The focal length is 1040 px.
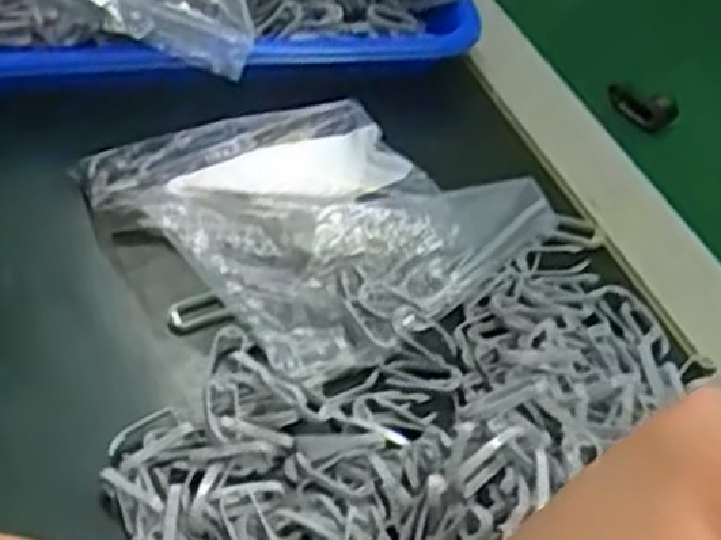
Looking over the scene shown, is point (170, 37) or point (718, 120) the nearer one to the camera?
point (170, 37)

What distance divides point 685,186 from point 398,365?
1.788 ft

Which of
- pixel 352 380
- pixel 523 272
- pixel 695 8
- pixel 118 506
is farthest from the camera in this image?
pixel 695 8

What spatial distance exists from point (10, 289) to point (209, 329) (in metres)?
0.086

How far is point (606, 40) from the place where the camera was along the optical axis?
747mm

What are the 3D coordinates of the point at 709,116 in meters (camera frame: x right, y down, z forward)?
(0.276, -0.122, 0.826)

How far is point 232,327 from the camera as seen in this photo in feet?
1.348

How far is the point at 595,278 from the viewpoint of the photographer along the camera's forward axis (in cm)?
44.2

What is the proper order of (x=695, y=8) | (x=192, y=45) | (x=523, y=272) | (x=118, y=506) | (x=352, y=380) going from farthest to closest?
(x=695, y=8), (x=192, y=45), (x=523, y=272), (x=352, y=380), (x=118, y=506)

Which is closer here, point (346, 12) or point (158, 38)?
point (158, 38)

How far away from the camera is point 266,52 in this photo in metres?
0.499

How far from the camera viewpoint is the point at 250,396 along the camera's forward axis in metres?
0.382

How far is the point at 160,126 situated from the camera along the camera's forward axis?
472 millimetres

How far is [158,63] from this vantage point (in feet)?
1.609

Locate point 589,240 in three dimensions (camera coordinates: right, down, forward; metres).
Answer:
(0.102, -0.013, 0.462)

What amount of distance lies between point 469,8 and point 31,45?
0.221m

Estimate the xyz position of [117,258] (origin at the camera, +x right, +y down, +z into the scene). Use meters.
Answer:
(-0.109, -0.005, 0.460)

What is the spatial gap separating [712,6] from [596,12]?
95 millimetres

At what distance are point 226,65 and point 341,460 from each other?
209mm

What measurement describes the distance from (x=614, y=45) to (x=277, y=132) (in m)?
0.372

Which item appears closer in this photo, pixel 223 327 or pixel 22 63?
pixel 223 327

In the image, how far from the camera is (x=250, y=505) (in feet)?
1.154

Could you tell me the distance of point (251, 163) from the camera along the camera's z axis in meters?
0.461
